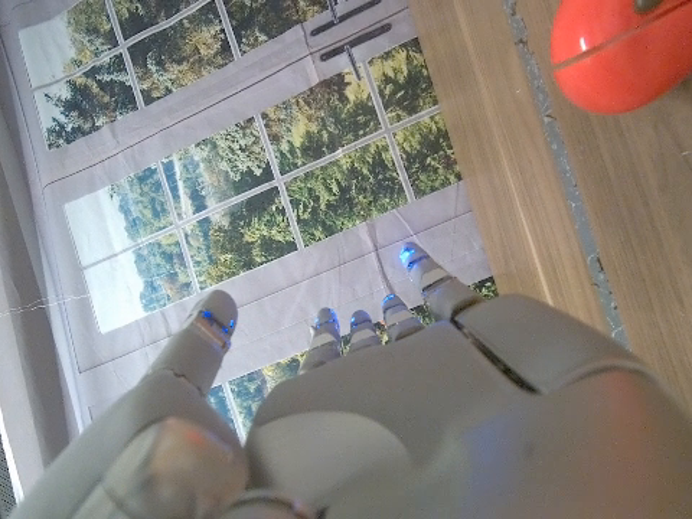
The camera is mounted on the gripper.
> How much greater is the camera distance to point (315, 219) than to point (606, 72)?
Around 41.2cm.
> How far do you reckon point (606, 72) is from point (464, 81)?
Around 29.5cm.
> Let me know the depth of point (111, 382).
Around 57.1cm.
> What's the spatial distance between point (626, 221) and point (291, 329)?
Around 44.6cm.
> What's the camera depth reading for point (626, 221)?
Around 20.3cm.
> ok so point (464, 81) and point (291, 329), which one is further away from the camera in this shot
Point (291, 329).
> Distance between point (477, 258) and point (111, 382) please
Around 65.6cm.
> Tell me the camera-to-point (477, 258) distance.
Around 50.9cm.
